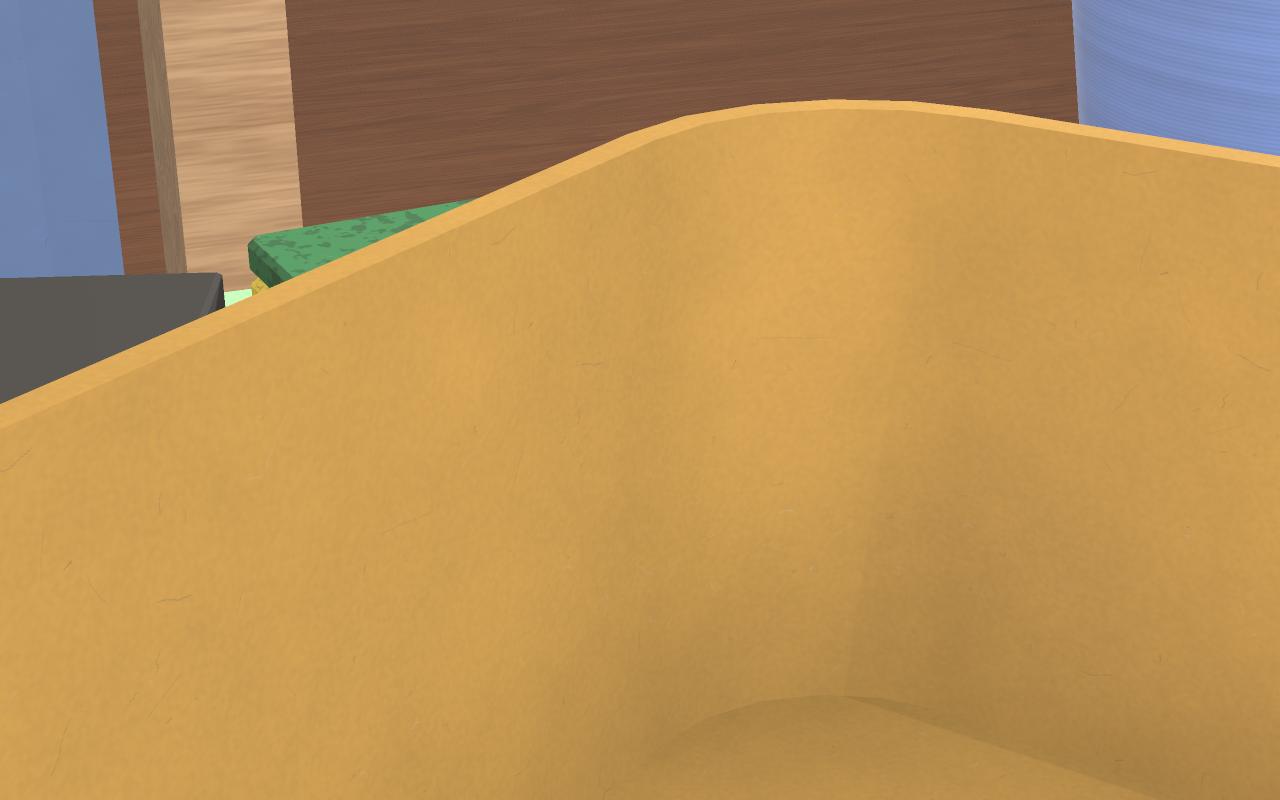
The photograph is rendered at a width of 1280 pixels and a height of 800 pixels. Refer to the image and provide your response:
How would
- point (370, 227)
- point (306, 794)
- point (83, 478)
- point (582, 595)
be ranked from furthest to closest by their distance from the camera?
point (370, 227)
point (582, 595)
point (306, 794)
point (83, 478)

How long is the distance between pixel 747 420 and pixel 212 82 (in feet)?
4.393

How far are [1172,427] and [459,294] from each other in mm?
84

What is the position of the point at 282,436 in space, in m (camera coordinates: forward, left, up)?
(0.193, 0.032, -0.003)

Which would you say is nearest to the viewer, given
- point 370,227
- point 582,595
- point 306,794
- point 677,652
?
point 306,794

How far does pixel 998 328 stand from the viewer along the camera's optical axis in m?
0.247

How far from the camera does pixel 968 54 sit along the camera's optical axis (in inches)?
152.09

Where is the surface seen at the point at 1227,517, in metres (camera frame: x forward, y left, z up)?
(0.239, -0.066, -0.013)

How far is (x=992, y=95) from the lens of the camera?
361.2 cm

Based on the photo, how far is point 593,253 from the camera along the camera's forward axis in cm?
22.8

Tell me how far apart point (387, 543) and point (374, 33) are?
3944 millimetres

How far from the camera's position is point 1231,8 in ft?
0.840

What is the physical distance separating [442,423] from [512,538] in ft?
0.067

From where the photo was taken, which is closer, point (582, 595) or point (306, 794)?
point (306, 794)

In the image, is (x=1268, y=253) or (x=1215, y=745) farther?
(x=1215, y=745)

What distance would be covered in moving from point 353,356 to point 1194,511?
0.100 metres

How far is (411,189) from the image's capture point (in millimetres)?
3179

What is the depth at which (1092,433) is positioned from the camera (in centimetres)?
24.5

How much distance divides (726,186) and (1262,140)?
69mm

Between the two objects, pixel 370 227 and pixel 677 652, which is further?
pixel 370 227

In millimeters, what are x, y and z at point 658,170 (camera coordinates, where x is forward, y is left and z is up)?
(235, -2, 25)

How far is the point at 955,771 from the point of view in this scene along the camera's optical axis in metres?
0.259

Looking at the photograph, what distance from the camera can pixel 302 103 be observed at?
3616mm
